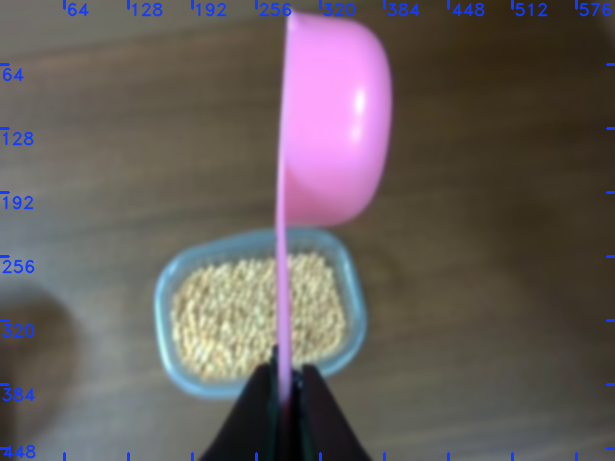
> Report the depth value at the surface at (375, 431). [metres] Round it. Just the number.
0.37
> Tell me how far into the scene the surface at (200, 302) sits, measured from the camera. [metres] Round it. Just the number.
0.34
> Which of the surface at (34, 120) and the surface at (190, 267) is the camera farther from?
surface at (34, 120)
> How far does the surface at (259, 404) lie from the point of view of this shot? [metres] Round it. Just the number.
0.07
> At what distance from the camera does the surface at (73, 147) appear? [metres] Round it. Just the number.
0.44
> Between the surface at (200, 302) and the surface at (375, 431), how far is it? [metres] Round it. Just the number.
0.19
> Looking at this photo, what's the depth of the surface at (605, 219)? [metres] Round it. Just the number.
0.45
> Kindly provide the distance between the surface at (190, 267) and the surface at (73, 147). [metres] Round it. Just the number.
0.22
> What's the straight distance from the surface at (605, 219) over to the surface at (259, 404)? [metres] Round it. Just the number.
0.49
